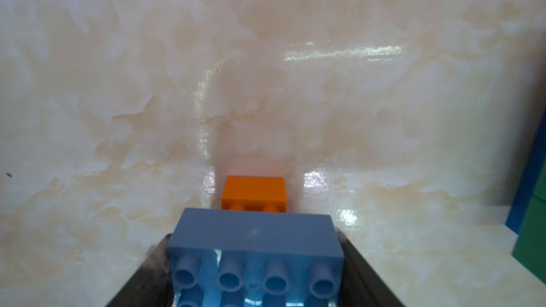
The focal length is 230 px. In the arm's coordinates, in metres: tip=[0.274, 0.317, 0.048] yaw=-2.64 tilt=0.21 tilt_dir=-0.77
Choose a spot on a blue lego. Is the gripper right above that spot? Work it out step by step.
Blue lego: at (257, 266)
Where the gripper would land: (249, 251)
Error right in the picture ≈ 0.003 m
Error up in the picture ≈ 0.012 m, ignoring height (the point only appears below the landing spot because of the viewpoint)
Picture right, in the arm's axes = (cos(yaw), sin(yaw)) = (cos(-2.64), sin(-2.64)) = (-0.877, -0.481)
Picture up, in the arm's axes = (-sin(yaw), cos(yaw)) = (0.481, -0.877)
Move = error right · picture right + error up · picture up = 0.003 · (-0.877, -0.481) + 0.012 · (0.481, -0.877) = (0.003, -0.012) m
Target = tip + move = (0.274, 0.317) + (0.003, -0.012) = (0.277, 0.305) m
Length of the move = √(0.003² + (-0.012)²) = 0.012 m
Lined up (within 0.02 m)? 0.012 < 0.02, so yes
